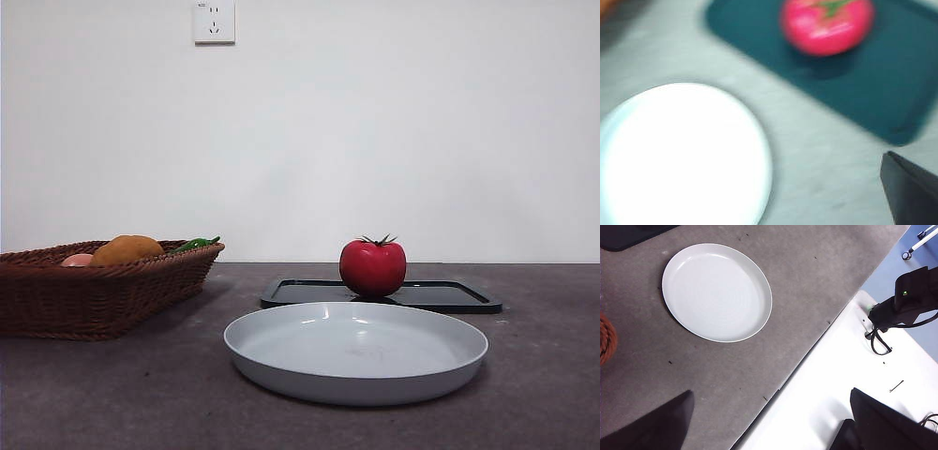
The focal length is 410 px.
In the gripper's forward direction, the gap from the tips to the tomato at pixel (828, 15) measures 28.1 centimetres.
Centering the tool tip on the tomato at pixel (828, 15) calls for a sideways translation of 9.4 centimetres right.
